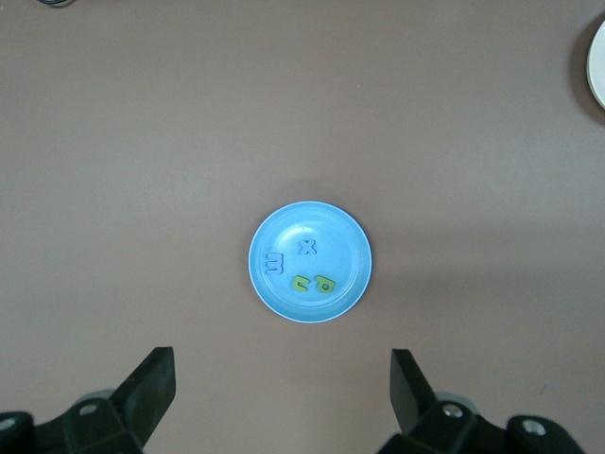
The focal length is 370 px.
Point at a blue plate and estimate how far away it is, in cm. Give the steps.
Location: (309, 259)
Endpoints: (249, 262), (371, 262)
Size in the image = 371 - 249 = 122 px
Actual size: about 19.9 cm
Depth = focal length * actual size / size in the image = 370 * 19.9 / 122 = 60.4 cm
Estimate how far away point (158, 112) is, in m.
0.609
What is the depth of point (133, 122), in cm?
61.1
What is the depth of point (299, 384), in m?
0.635
